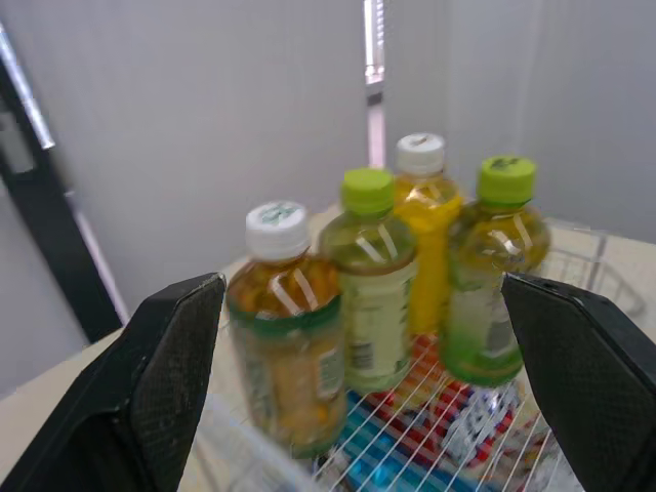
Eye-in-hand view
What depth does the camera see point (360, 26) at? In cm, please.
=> 101 cm or so.
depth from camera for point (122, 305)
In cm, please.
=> Around 74 cm.
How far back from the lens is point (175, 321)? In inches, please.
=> Looks like 3 in.
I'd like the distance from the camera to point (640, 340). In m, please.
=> Close to 0.06 m.
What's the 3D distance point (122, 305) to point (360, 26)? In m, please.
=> Somewhere around 0.86 m.
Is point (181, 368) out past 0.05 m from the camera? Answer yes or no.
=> Yes
